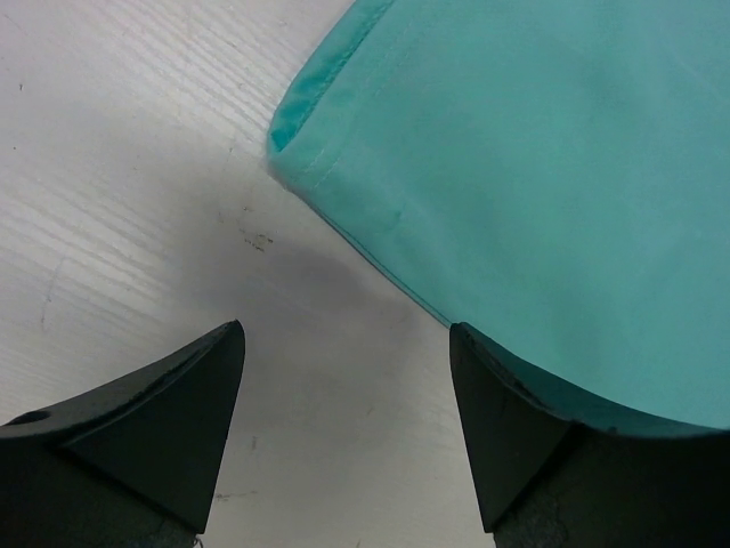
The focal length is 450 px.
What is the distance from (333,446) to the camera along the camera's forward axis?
186 millimetres

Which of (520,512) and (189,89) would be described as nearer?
(520,512)

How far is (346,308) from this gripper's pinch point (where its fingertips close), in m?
0.026

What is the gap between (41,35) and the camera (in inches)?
5.21

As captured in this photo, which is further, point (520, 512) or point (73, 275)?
point (73, 275)

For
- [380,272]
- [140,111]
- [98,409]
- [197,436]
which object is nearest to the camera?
[98,409]

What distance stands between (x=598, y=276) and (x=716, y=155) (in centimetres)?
7.7

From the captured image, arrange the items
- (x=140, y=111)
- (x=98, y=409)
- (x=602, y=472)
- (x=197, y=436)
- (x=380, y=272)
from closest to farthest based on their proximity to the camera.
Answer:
(x=602, y=472), (x=98, y=409), (x=197, y=436), (x=140, y=111), (x=380, y=272)

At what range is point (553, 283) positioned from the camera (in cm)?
19.3

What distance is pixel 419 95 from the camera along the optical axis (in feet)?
0.532

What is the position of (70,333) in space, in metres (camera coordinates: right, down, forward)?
(-0.100, 0.019, 0.152)

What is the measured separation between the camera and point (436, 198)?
0.565ft

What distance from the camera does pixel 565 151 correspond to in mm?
181

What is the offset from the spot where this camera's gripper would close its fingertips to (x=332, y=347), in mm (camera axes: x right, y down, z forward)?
(-7, 10, 27)

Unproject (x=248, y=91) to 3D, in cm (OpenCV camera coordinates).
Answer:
(-3.8, -6.3, 14.9)

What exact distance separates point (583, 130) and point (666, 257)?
0.075 meters

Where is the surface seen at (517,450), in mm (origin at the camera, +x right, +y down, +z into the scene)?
(29, 32, 85)

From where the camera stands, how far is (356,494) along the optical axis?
194mm

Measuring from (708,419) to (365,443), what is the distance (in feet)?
0.615

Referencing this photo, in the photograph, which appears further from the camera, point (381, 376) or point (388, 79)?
point (381, 376)

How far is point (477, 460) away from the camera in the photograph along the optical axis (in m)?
0.115

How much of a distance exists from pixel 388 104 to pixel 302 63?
0.033m

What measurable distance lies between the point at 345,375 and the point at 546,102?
13.4cm

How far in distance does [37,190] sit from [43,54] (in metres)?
0.041

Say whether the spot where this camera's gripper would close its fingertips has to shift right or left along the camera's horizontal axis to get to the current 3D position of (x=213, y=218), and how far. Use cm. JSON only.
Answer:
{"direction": "left", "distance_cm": 4.7}

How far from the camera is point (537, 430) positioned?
0.075 m

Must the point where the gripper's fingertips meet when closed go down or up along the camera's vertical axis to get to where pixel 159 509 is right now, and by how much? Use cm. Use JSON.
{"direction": "down", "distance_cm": 2.8}
